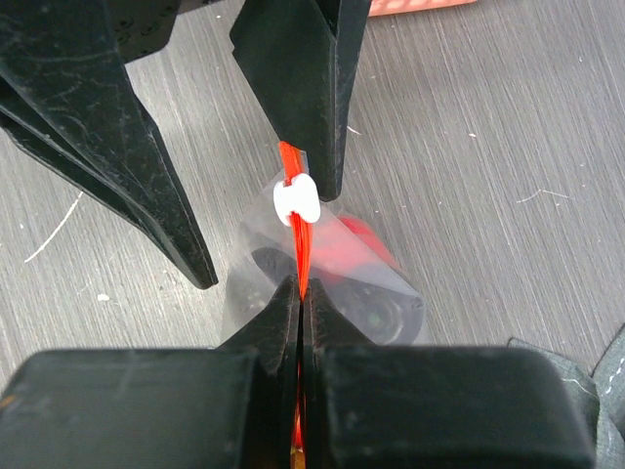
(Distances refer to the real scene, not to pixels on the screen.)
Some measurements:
range the spot at pixel (43, 82) to the spot at pixel (31, 401) = 0.057 m
the spot at pixel (88, 202) distance from viewpoint = 0.337 m
nearest pick (the spot at pixel (31, 401), the spot at pixel (617, 165)) = the spot at pixel (31, 401)
the spot at pixel (601, 348) distance from viewpoint = 0.381 m
depth to the spot at pixel (22, 104) = 0.098 m
distant one of the spot at pixel (408, 429), the spot at pixel (43, 82) = the spot at pixel (43, 82)
